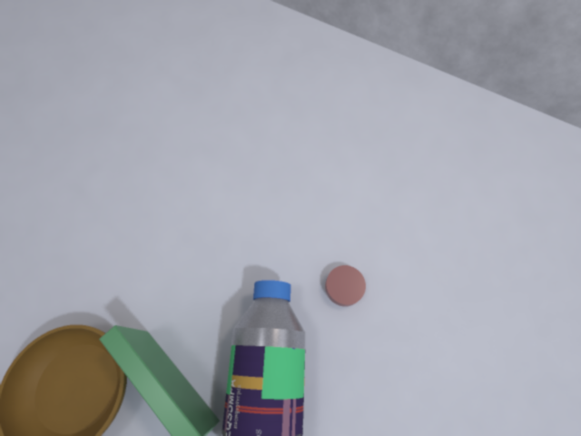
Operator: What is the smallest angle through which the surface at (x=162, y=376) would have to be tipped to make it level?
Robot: 90°
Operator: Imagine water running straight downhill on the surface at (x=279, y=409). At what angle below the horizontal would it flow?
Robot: 24°
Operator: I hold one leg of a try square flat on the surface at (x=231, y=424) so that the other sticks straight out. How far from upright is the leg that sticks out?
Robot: 44°
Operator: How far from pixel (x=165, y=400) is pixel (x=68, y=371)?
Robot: 11 cm
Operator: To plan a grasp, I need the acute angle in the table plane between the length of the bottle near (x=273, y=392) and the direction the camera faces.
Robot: 2°
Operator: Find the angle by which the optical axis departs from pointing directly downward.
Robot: 23°
